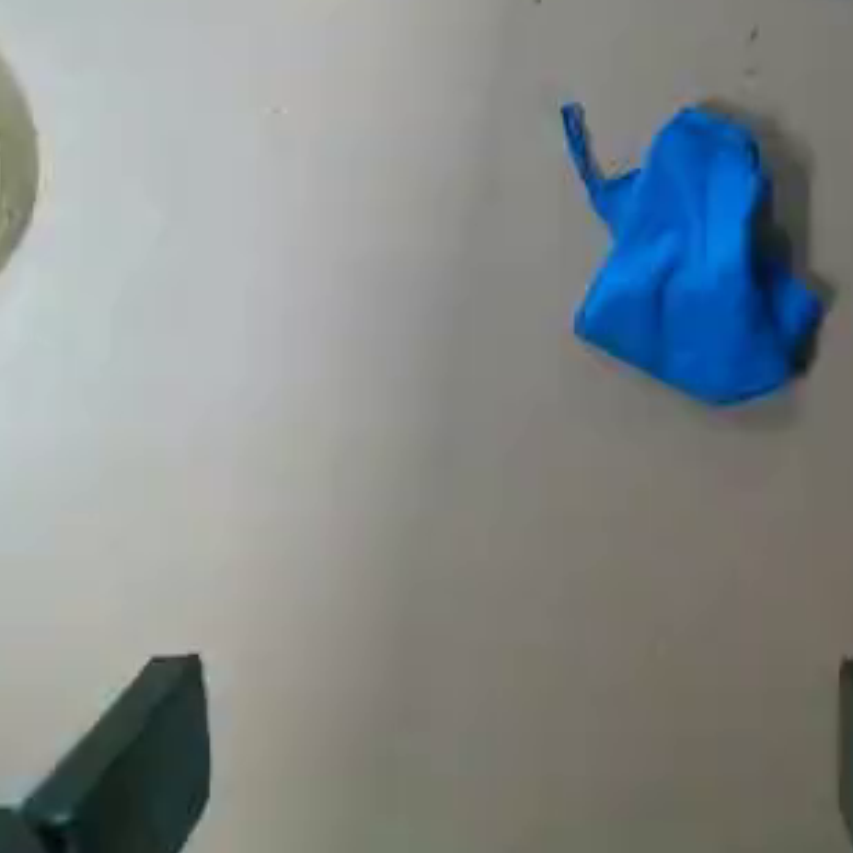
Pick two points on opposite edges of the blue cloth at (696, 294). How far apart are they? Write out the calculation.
Real size ≈ 15.4 cm
Edges: (687, 108), (702, 397)
Size in the image = sqrt((702 - 687)^2 + (397 - 108)^2) = 289 px
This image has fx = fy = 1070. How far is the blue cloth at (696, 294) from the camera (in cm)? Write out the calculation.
Depth = focal length * real size / size in the image = 1070 * 15.4 / 289 = 57.0 cm
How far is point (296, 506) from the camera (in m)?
0.625
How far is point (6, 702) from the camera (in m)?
0.650
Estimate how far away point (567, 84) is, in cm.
58.2
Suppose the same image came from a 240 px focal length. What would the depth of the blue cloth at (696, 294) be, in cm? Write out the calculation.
Depth = focal length * real size / size in the image = 240 * 15.4 / 289 = 12.8 cm
